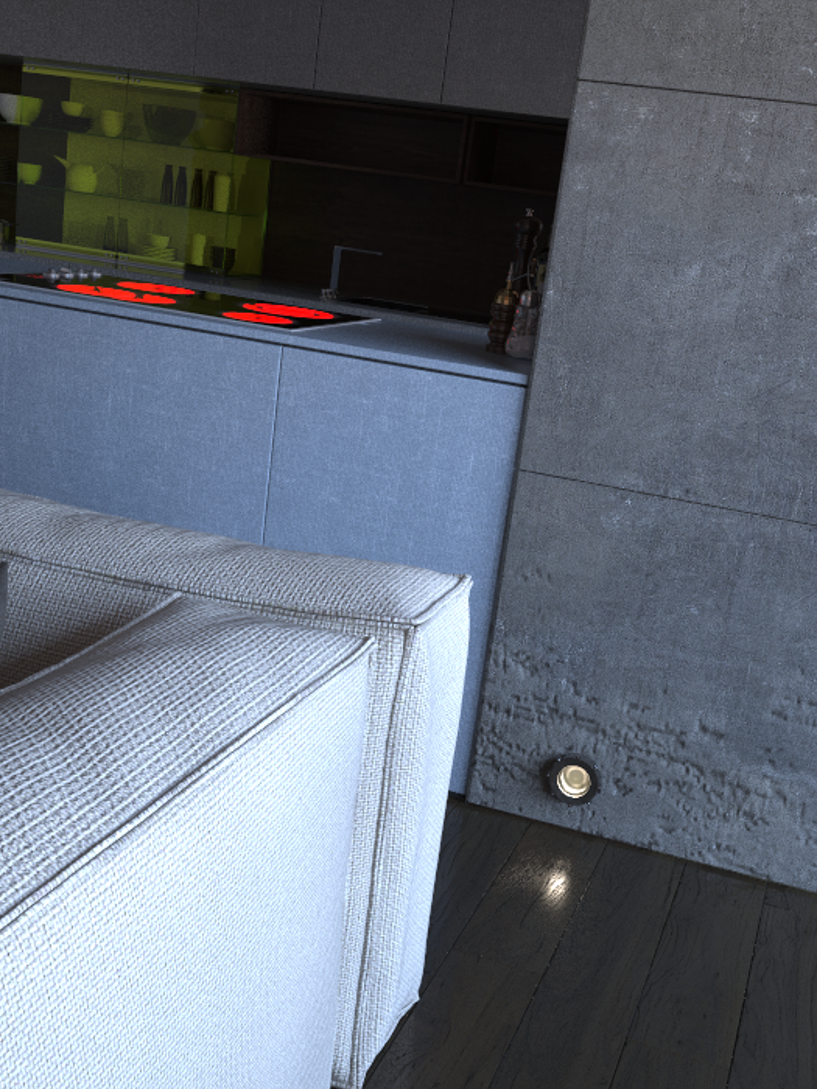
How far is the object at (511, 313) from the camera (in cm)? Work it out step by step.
Edges: (535, 258), (521, 357)
True span ≈ 19.9 cm
Span in pixels = √((535 − 521)² + (357 − 258)²) = 100 px
Focal length ≈ 1380 px
Depth = focal length × true span / span in pixels = 1380 × 19.9 / 100 = 274.6 cm
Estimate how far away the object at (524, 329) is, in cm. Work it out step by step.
Edges: (536, 291), (517, 358)
True span ≈ 13.8 cm
Span in pixels = √((536 − 517)² + (358 − 291)²) = 70 px
Depth = focal length × true span / span in pixels = 1380 × 13.8 / 70 = 272.1 cm
